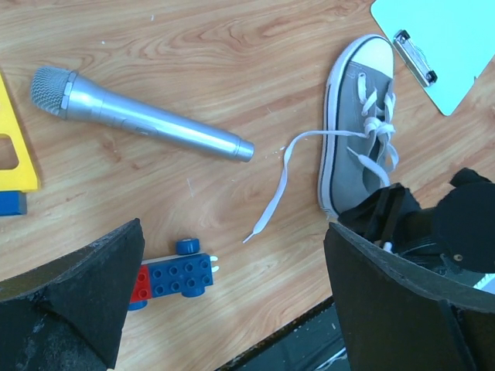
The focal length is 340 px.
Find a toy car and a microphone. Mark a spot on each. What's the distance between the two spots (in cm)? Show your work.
Toy car: at (173, 277), depth ≈ 33.5 cm
Microphone: at (134, 117), depth ≈ 34.0 cm
Offset in the image plane ≈ 16.7 cm
Depth offset = 34.0 - 33.5 = 0.5 cm
Straight-line distance = sqrt(offset in the image plane^2 + depth offset^2) = sqrt(16.7^2 + 0.5^2) = 16.7 cm
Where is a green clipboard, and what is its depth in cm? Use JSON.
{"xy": [455, 39], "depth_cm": 55.5}
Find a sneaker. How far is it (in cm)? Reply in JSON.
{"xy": [355, 139], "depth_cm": 44.4}
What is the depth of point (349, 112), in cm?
44.6
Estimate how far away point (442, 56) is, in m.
0.542
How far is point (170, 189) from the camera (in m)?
0.385
